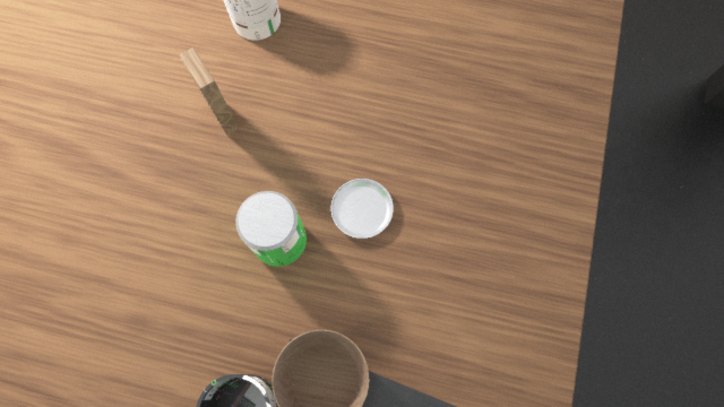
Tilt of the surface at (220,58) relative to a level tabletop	0°
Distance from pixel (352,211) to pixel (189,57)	291 mm
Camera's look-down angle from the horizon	73°
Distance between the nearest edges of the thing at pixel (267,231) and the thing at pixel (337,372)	100 mm
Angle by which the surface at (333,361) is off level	0°
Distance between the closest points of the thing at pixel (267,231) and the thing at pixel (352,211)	41 mm
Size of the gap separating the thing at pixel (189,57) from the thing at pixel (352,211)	175 mm
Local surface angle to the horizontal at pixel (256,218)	0°
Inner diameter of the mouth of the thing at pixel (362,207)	83 mm
